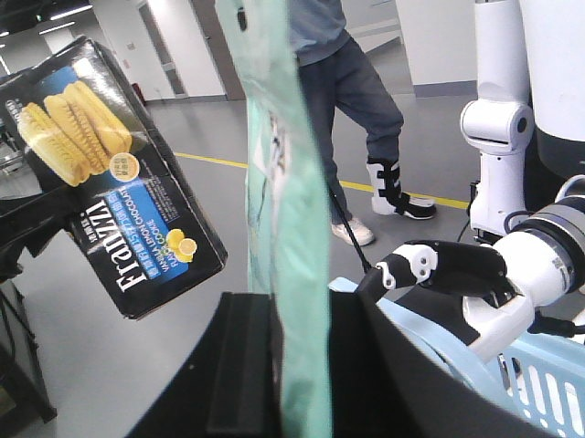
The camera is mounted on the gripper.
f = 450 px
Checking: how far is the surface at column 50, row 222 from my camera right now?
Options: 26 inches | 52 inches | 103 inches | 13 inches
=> 13 inches
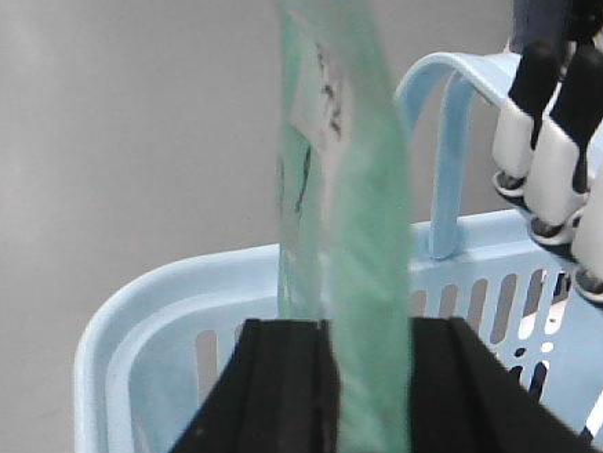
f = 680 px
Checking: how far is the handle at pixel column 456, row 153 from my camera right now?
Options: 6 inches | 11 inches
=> 11 inches
